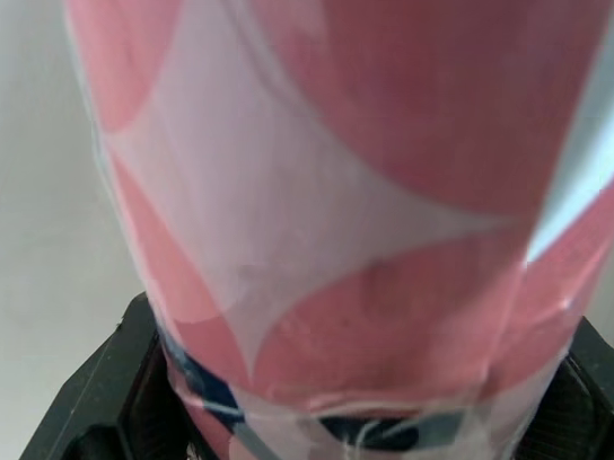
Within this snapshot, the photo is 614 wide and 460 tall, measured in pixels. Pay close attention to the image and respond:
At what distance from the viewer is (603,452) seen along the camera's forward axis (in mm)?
59

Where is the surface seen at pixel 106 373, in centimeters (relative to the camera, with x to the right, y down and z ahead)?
(-2.9, 2.1, 6.4)

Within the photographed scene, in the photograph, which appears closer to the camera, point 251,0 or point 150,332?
point 251,0

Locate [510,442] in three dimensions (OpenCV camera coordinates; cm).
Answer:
(3.2, 3.3, 6.8)

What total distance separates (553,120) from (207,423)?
6.0cm

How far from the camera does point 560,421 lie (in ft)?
0.211

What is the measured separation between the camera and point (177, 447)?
0.233 ft

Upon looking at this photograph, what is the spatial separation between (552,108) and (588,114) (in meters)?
0.023

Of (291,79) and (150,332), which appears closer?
(291,79)

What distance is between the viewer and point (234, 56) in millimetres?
47

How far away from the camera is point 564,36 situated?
4.6cm

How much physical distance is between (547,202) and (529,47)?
19 mm

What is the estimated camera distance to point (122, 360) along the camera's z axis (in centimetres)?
6.6

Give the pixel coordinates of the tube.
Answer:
(345, 197)

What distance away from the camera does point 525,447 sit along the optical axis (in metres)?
0.071

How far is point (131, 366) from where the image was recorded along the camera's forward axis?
64 mm

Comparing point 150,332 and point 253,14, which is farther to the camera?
point 150,332
